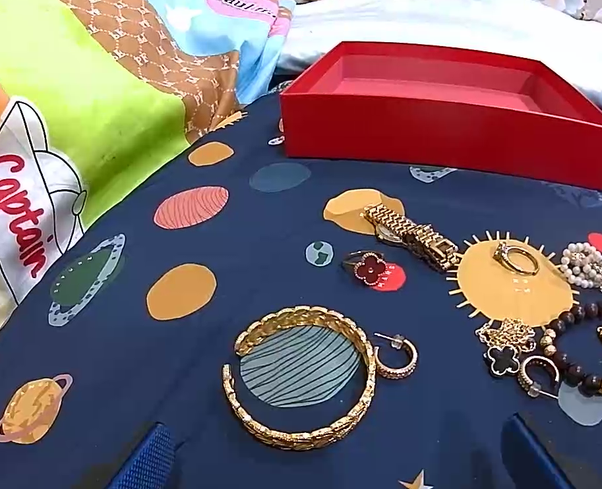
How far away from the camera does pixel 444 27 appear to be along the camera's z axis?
628mm

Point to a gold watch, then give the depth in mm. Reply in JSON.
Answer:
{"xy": [409, 234], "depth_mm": 195}

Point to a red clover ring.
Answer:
(371, 266)

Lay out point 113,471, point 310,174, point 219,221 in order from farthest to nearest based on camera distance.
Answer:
point 310,174
point 219,221
point 113,471

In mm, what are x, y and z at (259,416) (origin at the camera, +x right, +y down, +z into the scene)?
(-15, 60, 133)

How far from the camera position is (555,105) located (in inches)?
13.10

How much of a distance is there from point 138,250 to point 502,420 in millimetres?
202

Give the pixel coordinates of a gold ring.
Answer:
[516, 258]

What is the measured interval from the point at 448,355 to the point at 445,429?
33mm

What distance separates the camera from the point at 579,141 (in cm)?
21.8

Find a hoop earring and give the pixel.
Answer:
(396, 357)

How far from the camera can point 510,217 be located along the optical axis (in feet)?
0.700

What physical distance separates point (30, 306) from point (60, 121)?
0.397ft

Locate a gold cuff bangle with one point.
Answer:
[300, 377]

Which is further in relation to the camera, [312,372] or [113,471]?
[312,372]

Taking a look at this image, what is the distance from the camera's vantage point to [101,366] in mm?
155

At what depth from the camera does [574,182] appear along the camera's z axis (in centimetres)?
23.7

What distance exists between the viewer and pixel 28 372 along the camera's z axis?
0.155 meters

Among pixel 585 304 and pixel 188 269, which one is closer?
pixel 585 304

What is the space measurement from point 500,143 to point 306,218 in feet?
0.454

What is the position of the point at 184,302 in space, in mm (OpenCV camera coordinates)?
(-55, 26, 182)

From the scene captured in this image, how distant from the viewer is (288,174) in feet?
0.892
